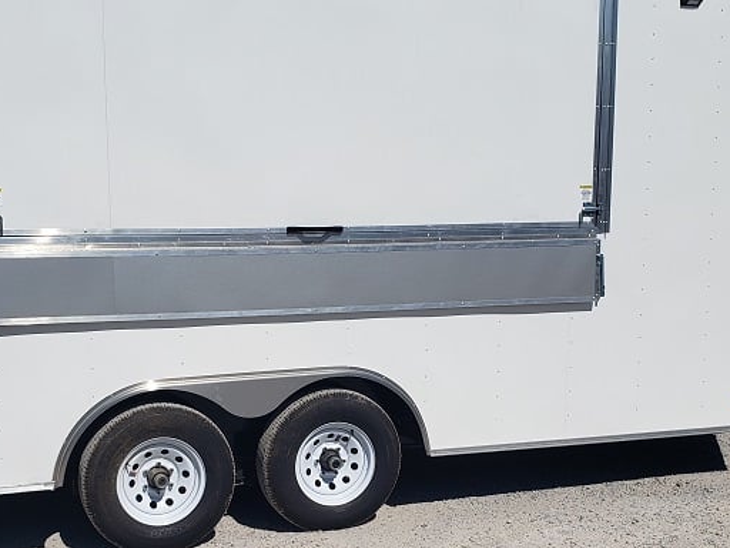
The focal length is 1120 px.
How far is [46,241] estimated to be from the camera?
5.31 meters

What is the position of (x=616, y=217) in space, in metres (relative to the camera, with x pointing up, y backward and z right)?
(0.31, -6.56, 1.41)

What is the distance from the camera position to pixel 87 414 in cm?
546

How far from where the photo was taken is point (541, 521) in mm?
6325

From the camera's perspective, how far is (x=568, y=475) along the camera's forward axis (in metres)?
7.29

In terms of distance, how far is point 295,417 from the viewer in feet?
19.3

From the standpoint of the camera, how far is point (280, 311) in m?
5.79

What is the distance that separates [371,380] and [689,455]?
288 cm

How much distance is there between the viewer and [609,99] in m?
6.50

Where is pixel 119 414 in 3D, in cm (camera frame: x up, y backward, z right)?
(-71, -559, -125)

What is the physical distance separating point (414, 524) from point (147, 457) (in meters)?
1.59

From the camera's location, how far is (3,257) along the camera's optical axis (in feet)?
17.1

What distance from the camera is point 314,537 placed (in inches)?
236

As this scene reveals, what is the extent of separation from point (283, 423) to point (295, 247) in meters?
0.92

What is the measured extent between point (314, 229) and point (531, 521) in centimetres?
207

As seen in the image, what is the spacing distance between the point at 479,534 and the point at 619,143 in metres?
2.33

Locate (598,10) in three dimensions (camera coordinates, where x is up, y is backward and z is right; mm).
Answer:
(1425, -6439, 1262)

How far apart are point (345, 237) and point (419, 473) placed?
2.13 m
